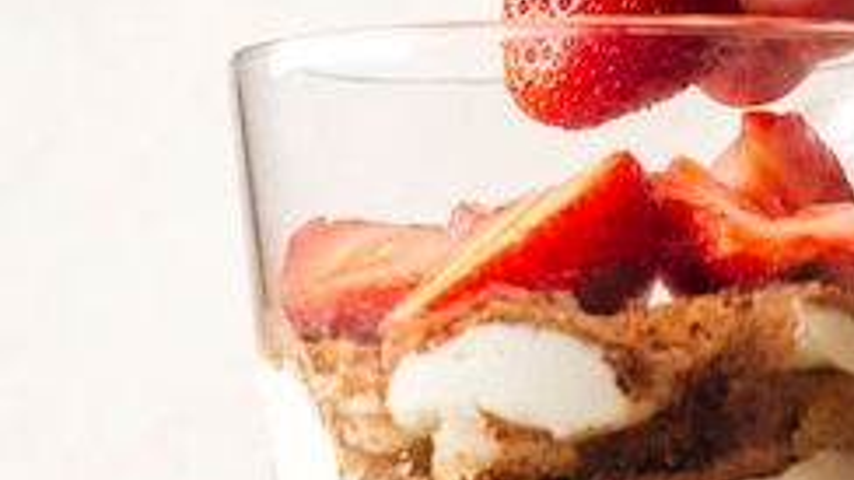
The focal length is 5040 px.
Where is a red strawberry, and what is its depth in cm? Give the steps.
Position in the image: (547, 250)
Endpoints: (386, 324), (656, 201)
Apparent size = √((656 − 386)² + (324 − 201)²) = 297 px
Real size ≈ 3.2 cm
Distance = focal length × real size ÷ apparent size = 5040 × 3.2 ÷ 297 = 54.3 cm
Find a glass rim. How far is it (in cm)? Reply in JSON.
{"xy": [565, 26], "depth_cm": 54.6}
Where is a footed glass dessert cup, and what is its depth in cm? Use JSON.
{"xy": [593, 453], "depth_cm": 54.3}
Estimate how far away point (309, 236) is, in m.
0.564
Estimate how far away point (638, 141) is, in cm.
55.4
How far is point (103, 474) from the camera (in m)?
0.800
